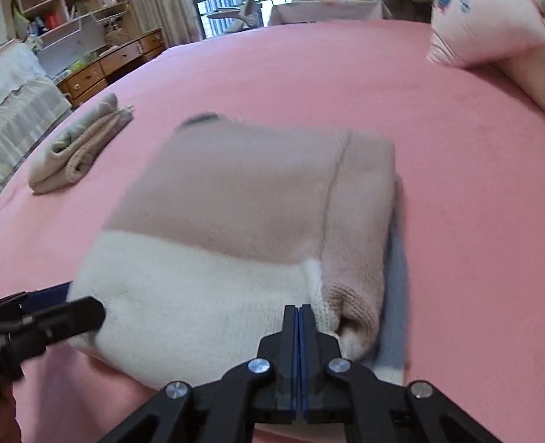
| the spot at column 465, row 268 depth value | 16 cm |
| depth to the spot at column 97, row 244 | 16 cm |
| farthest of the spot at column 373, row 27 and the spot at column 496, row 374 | The spot at column 373, row 27 |
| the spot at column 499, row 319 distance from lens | 12 cm |
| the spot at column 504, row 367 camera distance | 10 cm |
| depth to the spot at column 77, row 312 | 10 cm |
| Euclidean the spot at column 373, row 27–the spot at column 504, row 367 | 121 cm |
